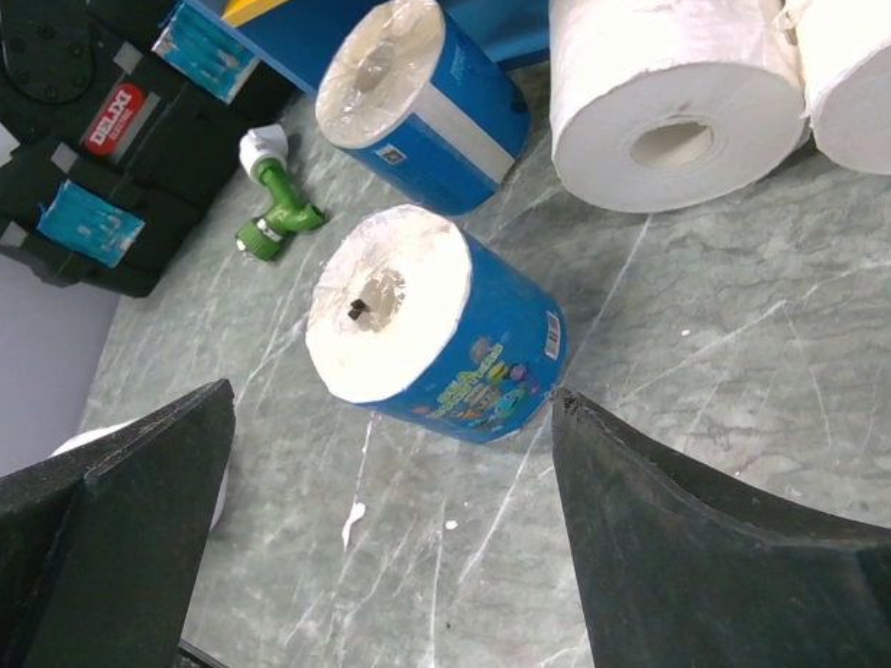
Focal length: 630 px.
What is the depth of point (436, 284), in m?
0.302
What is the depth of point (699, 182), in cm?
32.1
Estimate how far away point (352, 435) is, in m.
0.452
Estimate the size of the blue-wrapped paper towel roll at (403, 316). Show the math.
Physical size ~ 14.3 cm
Endpoints: (328, 261), (534, 411)
Size in the image = sqrt((534 - 328)**2 + (411 - 261)**2) = 255 px
